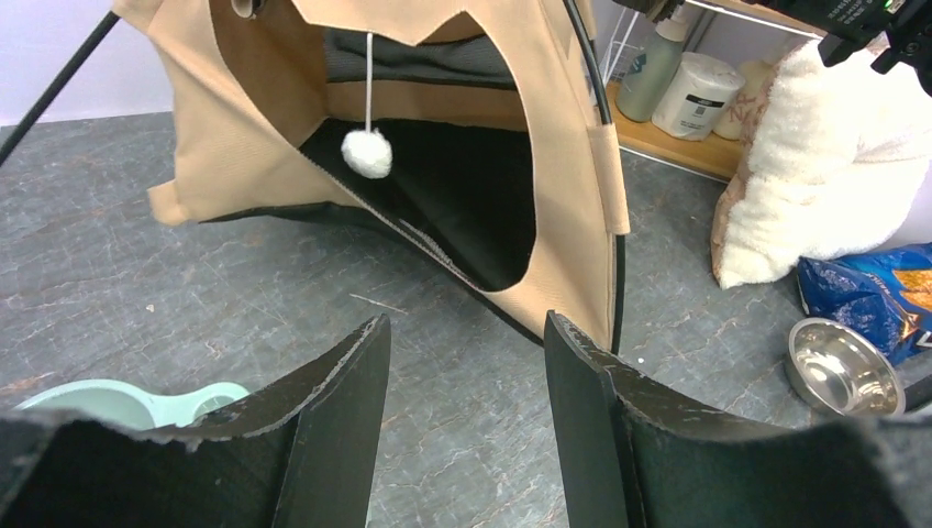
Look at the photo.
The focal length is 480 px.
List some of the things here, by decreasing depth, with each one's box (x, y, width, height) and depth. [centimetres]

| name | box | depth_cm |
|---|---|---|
| wooden shelf | [607, 81, 135, 99] | 80.9 |
| clear pump bottle | [615, 9, 74, 113] | 76.7 |
| blue plastic bag | [798, 244, 134, 121] | 59.1 |
| metal bowl | [786, 318, 120, 98] | 58.0 |
| white fluffy cushion | [712, 42, 220, 246] | 54.4 |
| light green plastic bowl | [15, 380, 234, 50] | 38.8 |
| white pom-pom ball | [342, 130, 50, 49] | 38.1 |

